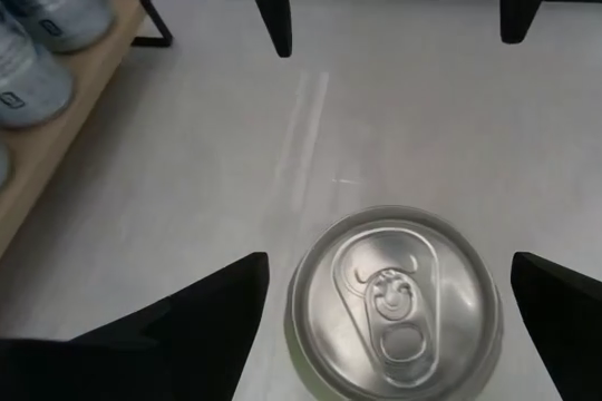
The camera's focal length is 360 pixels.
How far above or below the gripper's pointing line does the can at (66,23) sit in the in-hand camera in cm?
up 8.8 cm
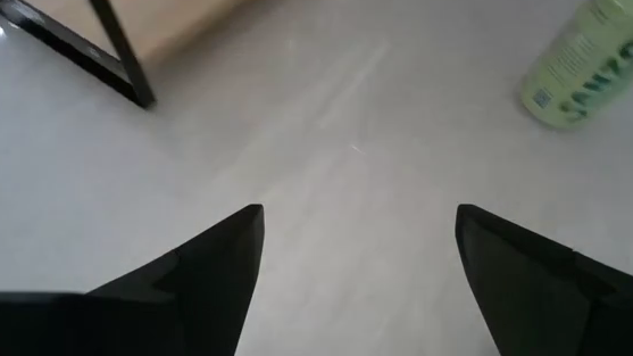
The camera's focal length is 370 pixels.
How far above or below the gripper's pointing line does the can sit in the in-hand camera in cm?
up 5.3 cm
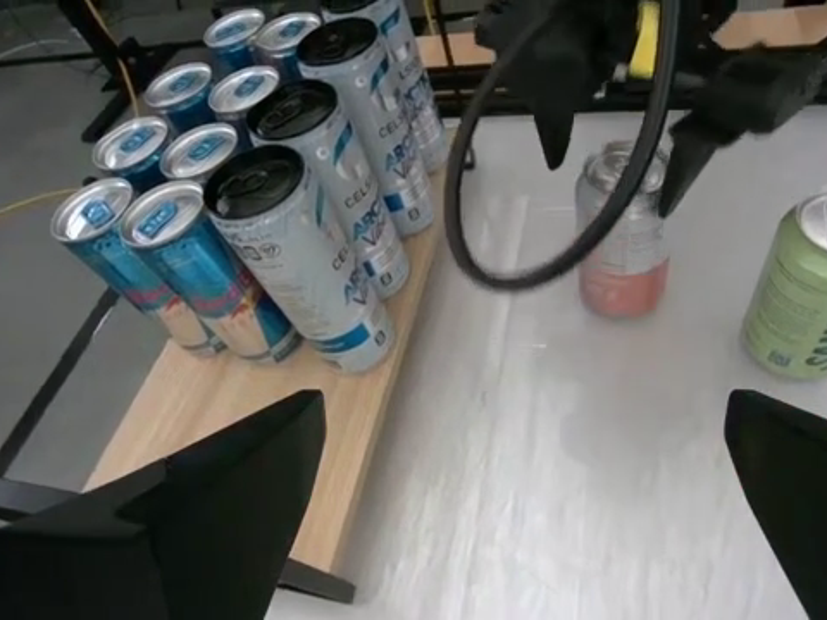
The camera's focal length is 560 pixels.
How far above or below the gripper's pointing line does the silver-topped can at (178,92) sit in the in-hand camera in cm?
up 7.1 cm
